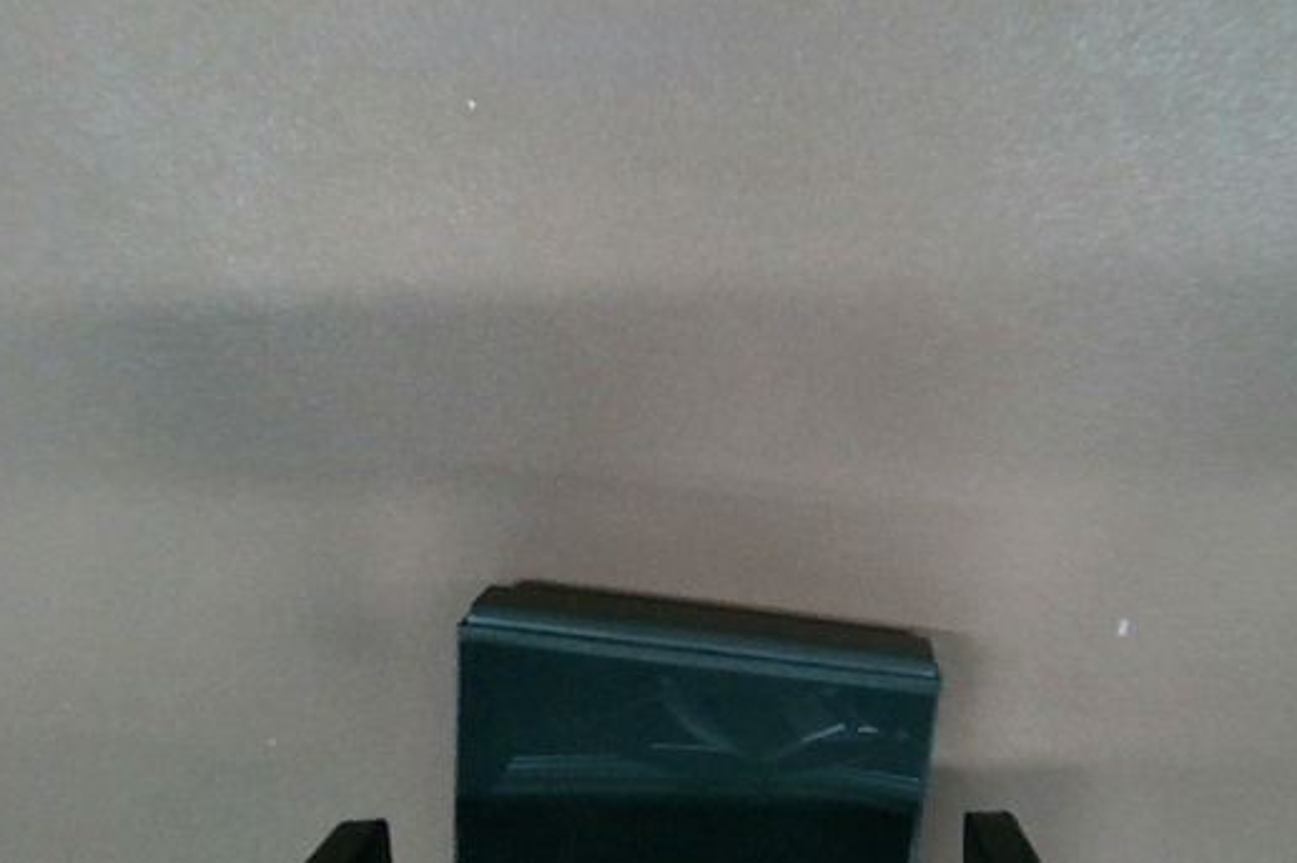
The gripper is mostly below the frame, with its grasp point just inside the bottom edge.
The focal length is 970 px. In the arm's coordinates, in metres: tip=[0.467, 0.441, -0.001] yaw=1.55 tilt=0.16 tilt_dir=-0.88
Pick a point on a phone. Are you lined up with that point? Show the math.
Phone: at (688, 841)
Going straight down, the gripper lands at: (679, 834)
Error right in the image ~ 0.004 m
Error up in the image ~ 0.010 m
Image right, in the arm's axes = (cos(yaw), sin(yaw)) = (cos(1.55), sin(1.55)) = (0.021, 1.000)
Image up, in the arm's axes = (-sin(yaw), cos(yaw)) = (-1.000, 0.021)
Move = error right * image right + error up * image up = 0.004 * (0.021, 1.000) + 0.010 * (-1.000, 0.021) = (-0.010, 0.004) m
Goal = tip + move = (0.467, 0.441) + (-0.010, 0.004) = (0.457, 0.445) m
Distance to move = sqrt((-0.010)**2 + 0.004**2) = 0.011 m
Lined up (within 0.02 m)? 0.011 < 0.02, so yes
